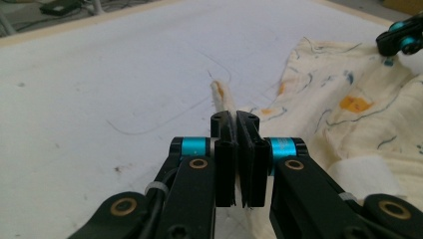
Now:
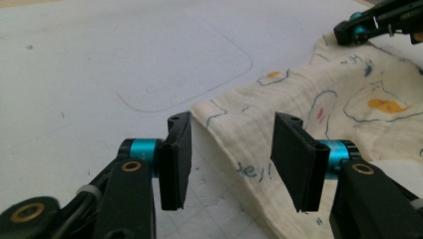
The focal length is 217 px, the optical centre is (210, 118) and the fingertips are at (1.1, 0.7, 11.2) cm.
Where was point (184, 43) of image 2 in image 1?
[165, 64]
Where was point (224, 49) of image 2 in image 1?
[204, 66]
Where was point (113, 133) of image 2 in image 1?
[105, 158]
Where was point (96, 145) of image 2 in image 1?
[90, 171]
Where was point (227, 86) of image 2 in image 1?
[208, 101]
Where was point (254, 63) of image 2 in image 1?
[233, 76]
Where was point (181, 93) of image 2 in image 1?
[165, 112]
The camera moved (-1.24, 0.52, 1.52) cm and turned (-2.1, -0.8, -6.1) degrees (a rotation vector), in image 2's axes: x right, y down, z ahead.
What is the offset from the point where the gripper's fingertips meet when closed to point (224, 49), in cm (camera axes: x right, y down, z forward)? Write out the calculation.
Same point in image 1: (204, 66)
Lens distortion: small
With the camera's turn undone = (204, 66) rotated by (2.1, 0.8, 6.1) degrees = (213, 57)
Parallax in x = 213 - 224 = -11 px
Pixels from centre = 213 - 210 = 3 px
Depth = (focal length · move right - pixels from centre · move ahead) / parallax = (217 · (-1.24) - 3 · 1.52) / (-11) = (-269.08 - 4.56) / (-11) = -273.64 / (-11) = 24.9 cm
Right of the camera = (x - centre x) · depth / focal length = (224 - 210) · 24.9 / 217 = 1.6 cm
Down from the camera = (y - centre y) · depth / focal length = (49 - 118) · 24.9 / 217 = -7.9 cm
From the fingertips = (right, down, depth) - fingertips = (1.6, -7.9, 24.9) - (1.1, 0.7, 11.2) = (0.5, -8.6, 13.7) cm
If I closed now, would that point be between the fingertips? no
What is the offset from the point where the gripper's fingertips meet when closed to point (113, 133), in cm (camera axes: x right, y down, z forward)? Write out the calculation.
Same point in image 1: (105, 158)
Lens distortion: small
With the camera's turn undone = (105, 158) rotated by (2.1, 0.8, 6.1) degrees = (106, 139)
Parallax in x = 106 - 113 = -7 px, too small to triangulate
Depth ≈ 15.4 cm
Right of the camera = (x - centre x) · depth / focal length = (113 - 210) · 15.4 / 217 = -6.9 cm
Down from the camera = (y - centre y) · depth / focal length = (133 - 118) · 15.4 / 217 = 1.1 cm
From the fingertips = (right, down, depth) - fingertips = (-6.9, 1.1, 15.4) - (1.1, 0.7, 11.2) = (-8.0, 0.4, 4.2) cm
If I closed now, would that point be between the fingertips? no
